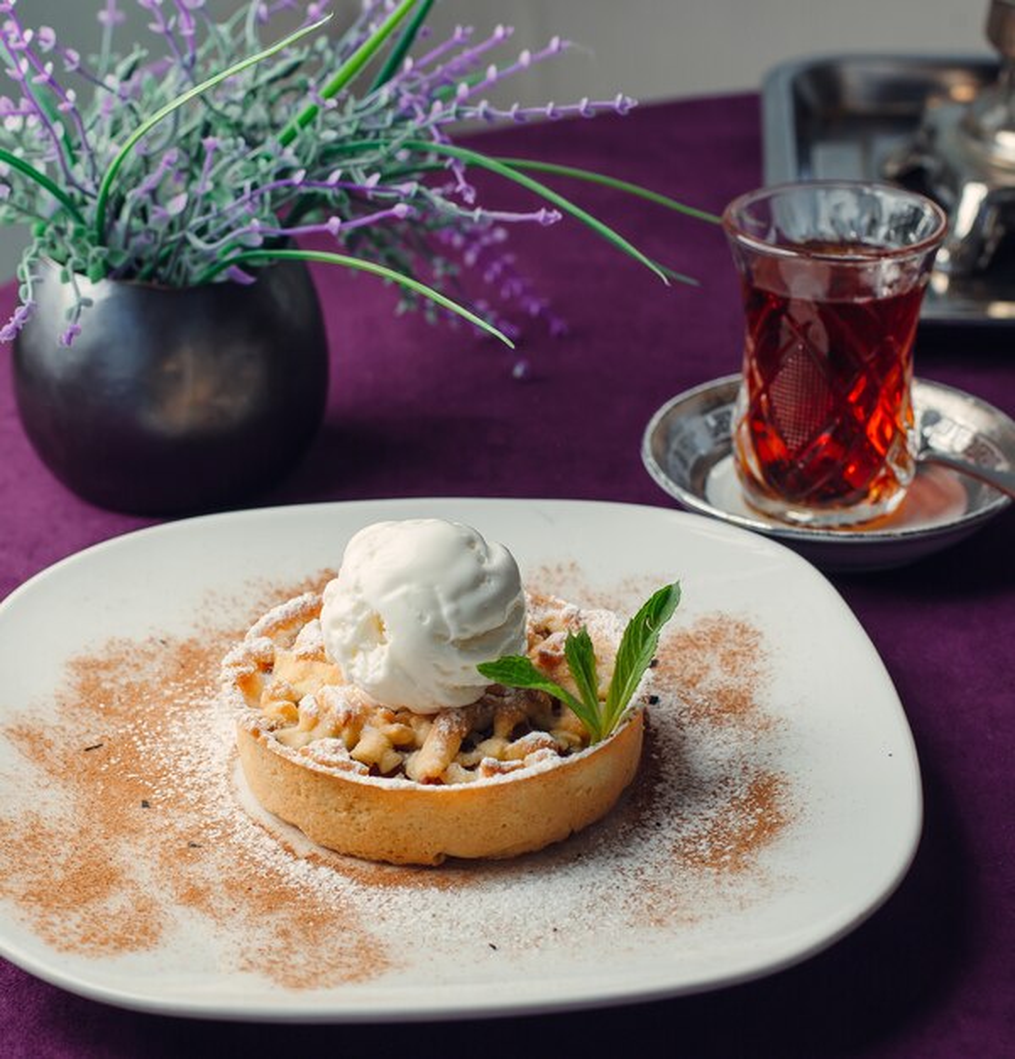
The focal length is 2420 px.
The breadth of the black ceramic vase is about 9.2 centimeters.
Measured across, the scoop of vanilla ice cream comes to 5.0 centimeters.
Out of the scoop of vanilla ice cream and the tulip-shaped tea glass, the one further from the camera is the tulip-shaped tea glass.
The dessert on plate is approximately 10.2 centimeters in width.
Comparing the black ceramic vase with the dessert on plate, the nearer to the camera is the dessert on plate.
